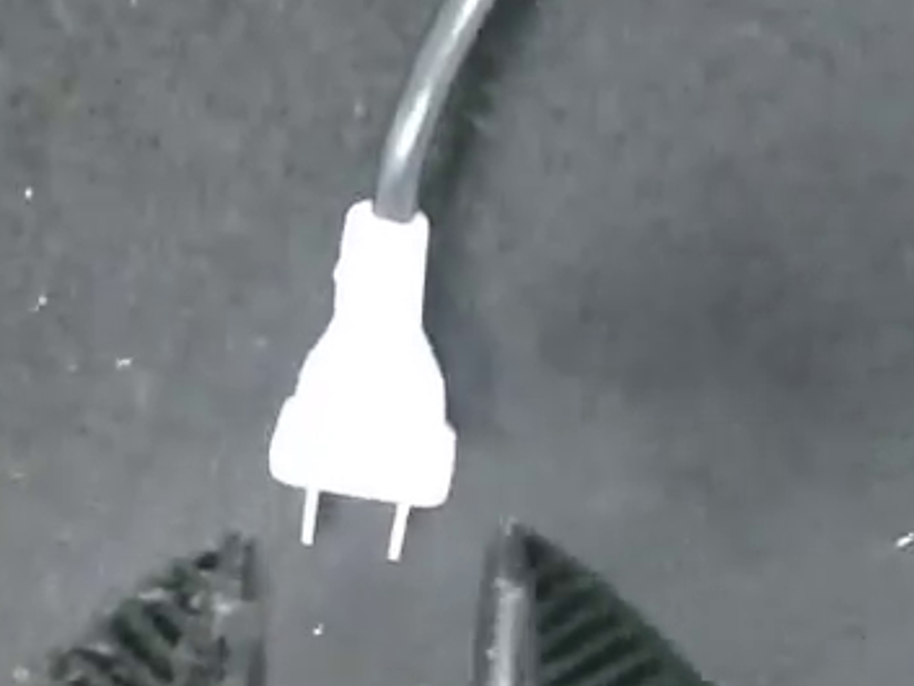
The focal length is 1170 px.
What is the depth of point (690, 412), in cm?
16.0
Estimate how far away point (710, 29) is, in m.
0.133
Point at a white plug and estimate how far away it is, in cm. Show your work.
Position in the image: (361, 431)
Opposite edges: (303, 364), (444, 398)
Size in pixels = sqrt((444 - 303)^2 + (398 - 364)^2) = 145 px
Physical size ≈ 2.0 cm
Distance = focal length * physical size / size in pixels = 1170 * 2.0 / 145 = 16.1 cm
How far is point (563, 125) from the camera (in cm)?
14.0
